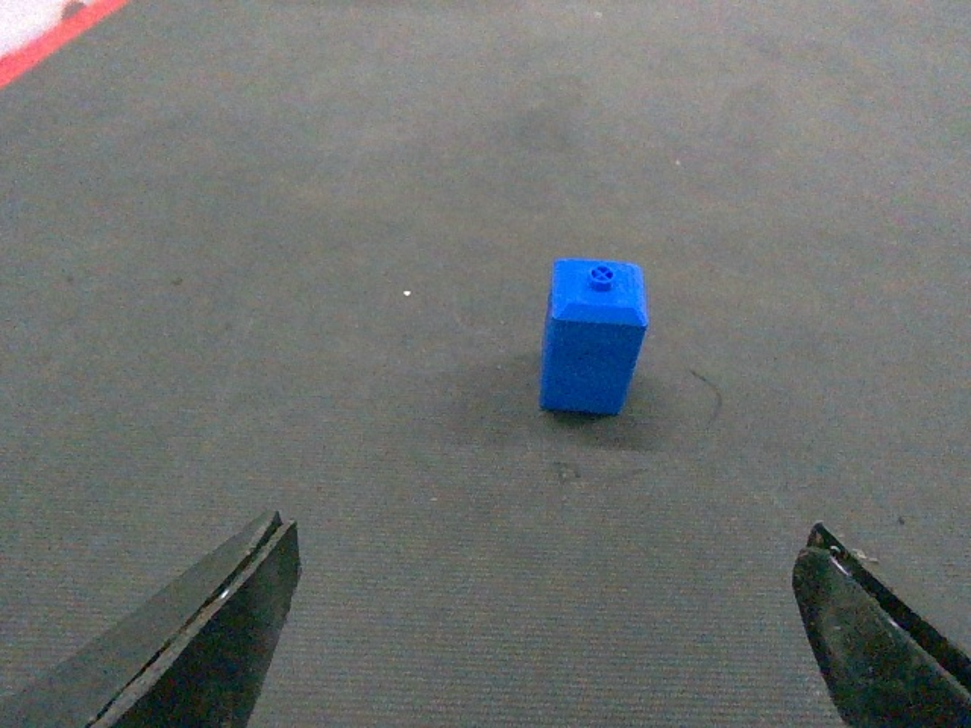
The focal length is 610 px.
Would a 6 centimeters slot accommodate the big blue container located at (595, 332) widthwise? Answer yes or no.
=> Yes
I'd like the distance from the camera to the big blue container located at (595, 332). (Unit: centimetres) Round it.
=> 28 centimeters
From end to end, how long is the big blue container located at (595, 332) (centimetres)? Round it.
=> 8 centimeters
